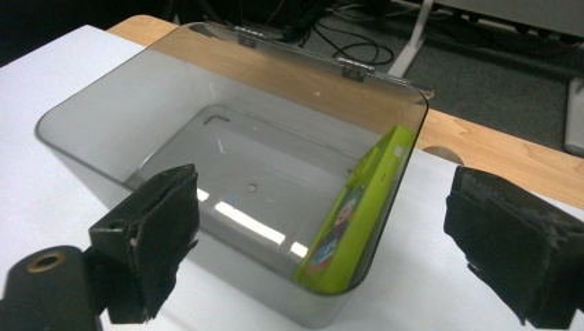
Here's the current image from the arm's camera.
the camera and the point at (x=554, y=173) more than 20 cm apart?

yes

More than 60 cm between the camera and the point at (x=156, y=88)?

no

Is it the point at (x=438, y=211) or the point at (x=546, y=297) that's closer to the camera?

the point at (x=546, y=297)

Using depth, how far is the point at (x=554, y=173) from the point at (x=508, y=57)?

157.8 cm

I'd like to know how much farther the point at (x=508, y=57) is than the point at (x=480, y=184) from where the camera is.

146.0 cm

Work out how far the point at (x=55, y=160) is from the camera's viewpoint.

30.3 cm

